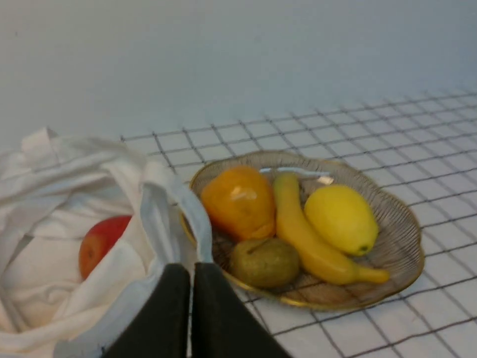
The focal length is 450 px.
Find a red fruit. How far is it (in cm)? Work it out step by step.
Position in the image: (104, 242)
Endpoints: (79, 264), (120, 215)
Apparent span = √((120 − 79)² + (264 − 215)²) = 64 px
True span ≈ 5.7 cm
Distance = focal length × true span / apparent span = 450 × 5.7 / 64 = 40.1 cm
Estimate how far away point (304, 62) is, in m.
0.669
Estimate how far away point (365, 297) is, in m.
0.411
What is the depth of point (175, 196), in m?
0.353
